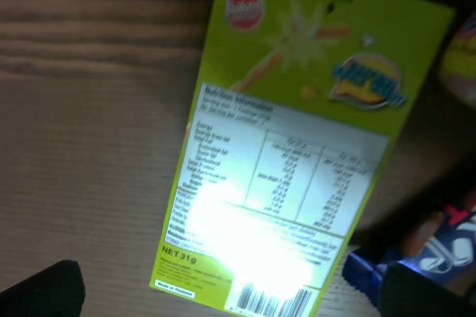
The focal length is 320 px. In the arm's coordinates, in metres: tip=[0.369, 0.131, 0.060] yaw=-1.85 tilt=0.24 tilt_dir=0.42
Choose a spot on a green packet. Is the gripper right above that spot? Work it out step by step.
Green packet: pixel (319, 54)
Spot straight below the gripper: (241, 218)
Error right in the picture ~ 0.026 m
Error up in the picture ~ 0.066 m
Picture right, in the arm's axes = (cos(yaw), sin(yaw)) = (cos(-1.85), sin(-1.85)) = (-0.276, -0.961)
Picture up, in the arm's axes = (-sin(yaw), cos(yaw)) = (0.961, -0.276)
Move = error right * picture right + error up * picture up = 0.026 * (-0.276, -0.961) + 0.066 * (0.961, -0.276) = (0.056, -0.043) m
Target = tip + move = (0.369, 0.131) + (0.056, -0.043) = (0.425, 0.088) m
Length of the move = sqrt(0.056**2 + (-0.043)**2) = 0.071 m
Lined up (within 0.02 m)? 0.071 >= 0.02, so no
